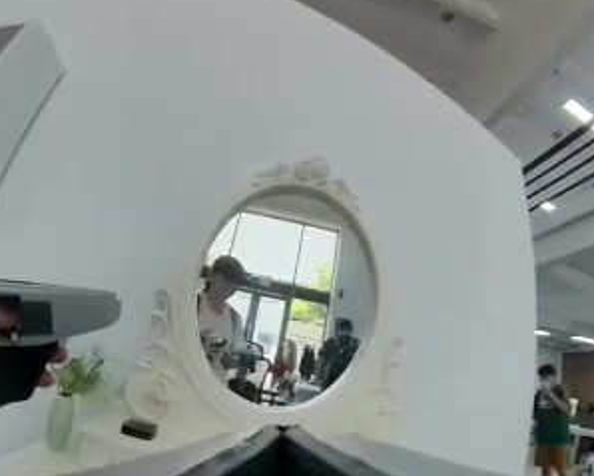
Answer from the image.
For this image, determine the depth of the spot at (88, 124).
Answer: 83.5 cm
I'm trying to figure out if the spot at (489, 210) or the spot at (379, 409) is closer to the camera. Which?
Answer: The spot at (379, 409)
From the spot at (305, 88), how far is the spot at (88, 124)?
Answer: 72.6 cm
